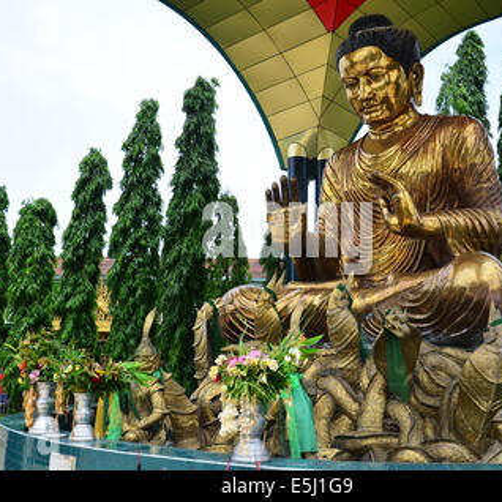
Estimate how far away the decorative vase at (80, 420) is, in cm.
370.2
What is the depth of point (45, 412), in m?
3.908
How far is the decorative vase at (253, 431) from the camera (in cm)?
287.1
